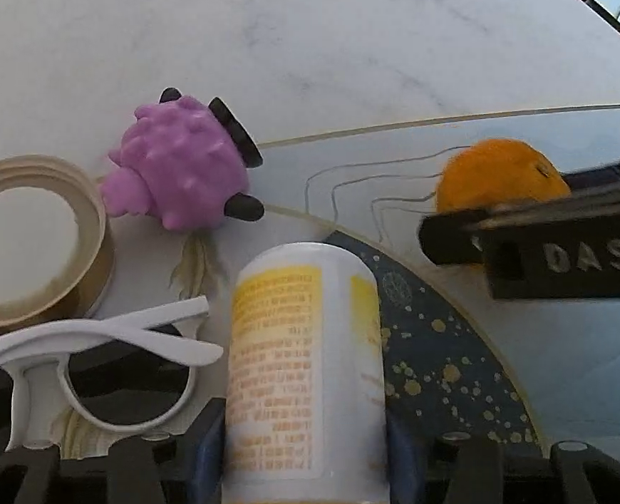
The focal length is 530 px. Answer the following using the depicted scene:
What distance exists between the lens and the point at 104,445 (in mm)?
153

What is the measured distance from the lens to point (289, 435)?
0.112m

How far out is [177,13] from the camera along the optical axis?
0.298m

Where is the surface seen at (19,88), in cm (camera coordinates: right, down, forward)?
(-15.4, -9.0, 24.6)

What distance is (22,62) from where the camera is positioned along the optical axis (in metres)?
0.258

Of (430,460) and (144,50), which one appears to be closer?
(430,460)

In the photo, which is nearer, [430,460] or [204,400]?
[430,460]

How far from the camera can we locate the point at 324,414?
11.4 centimetres

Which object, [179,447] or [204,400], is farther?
[204,400]

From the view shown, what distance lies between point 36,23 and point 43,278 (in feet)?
0.687

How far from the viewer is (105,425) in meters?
0.154

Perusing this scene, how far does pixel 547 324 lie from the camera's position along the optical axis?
204 mm

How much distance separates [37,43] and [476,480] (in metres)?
0.313

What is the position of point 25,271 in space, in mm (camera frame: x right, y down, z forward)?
(-98, 6, 165)

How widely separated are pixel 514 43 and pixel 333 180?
0.672 ft

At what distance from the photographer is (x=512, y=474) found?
86 millimetres

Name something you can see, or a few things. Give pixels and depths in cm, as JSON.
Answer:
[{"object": "tape roll", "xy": [16, 244], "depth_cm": 17.0}, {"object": "purple plush sheep", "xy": [183, 172], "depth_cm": 17.5}, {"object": "orange", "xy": [497, 172], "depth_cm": 17.6}]

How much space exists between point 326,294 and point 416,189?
4.75 inches
